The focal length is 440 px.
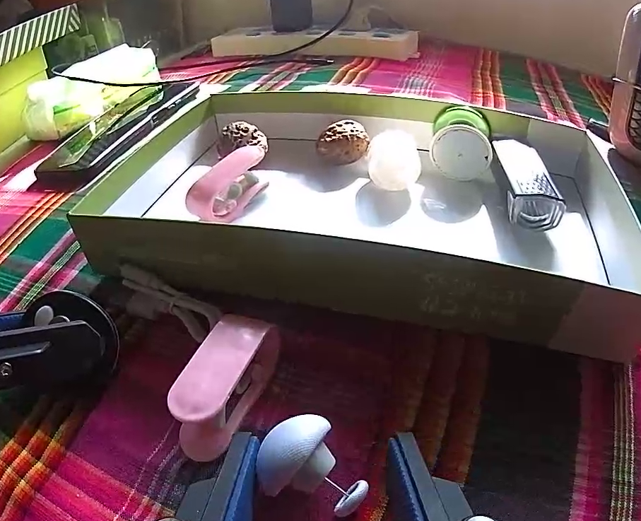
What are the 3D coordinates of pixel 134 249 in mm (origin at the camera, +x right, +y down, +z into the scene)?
(-76, -7, 169)

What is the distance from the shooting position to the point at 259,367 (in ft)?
0.45

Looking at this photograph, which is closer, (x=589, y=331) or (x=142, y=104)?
(x=589, y=331)

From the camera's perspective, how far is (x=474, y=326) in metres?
0.15

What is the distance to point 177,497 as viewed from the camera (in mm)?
112

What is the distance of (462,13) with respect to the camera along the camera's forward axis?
504 millimetres

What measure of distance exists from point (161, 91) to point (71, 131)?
0.307 feet

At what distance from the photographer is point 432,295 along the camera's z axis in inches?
5.66

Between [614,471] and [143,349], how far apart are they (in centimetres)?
17.9

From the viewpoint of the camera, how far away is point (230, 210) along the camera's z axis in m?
0.21

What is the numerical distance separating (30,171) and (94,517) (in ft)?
1.07

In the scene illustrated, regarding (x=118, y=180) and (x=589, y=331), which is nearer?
(x=589, y=331)

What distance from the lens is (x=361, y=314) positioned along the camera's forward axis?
0.16 m

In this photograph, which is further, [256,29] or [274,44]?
[256,29]

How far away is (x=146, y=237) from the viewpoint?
6.37 inches

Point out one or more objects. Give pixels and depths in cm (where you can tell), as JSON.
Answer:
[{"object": "green-and-white round container", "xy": [460, 145], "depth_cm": 21.9}, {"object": "translucent ball", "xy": [393, 162], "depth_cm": 21.7}, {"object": "small metal grater", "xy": [530, 187], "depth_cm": 18.8}, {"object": "cardboard box", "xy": [463, 294], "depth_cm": 13.9}, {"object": "white cable", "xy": [173, 303]}, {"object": "pink clip", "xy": [219, 382], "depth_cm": 11.8}]

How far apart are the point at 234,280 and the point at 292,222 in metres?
0.06

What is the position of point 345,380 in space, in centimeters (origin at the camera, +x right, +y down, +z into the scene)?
(0.8, 4.0, 14.2)
